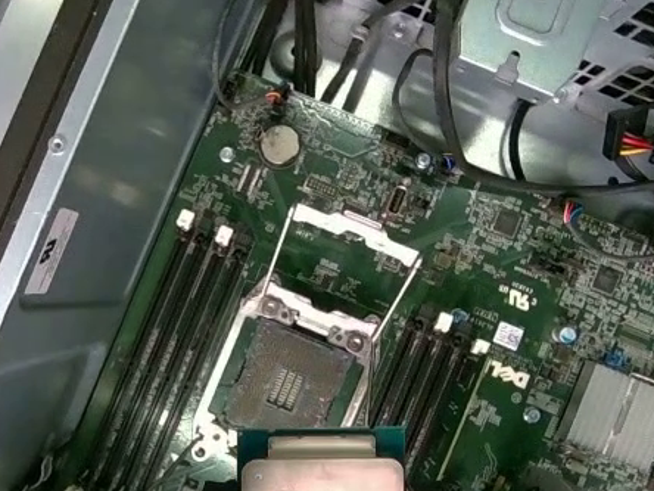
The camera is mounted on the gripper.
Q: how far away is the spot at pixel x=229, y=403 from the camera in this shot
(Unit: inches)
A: 11.3 in
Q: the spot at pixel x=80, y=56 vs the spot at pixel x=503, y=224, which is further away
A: The spot at pixel x=503, y=224
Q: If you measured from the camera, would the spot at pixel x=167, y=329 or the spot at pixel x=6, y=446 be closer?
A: The spot at pixel x=6, y=446
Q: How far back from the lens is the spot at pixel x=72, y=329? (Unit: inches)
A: 9.1 in
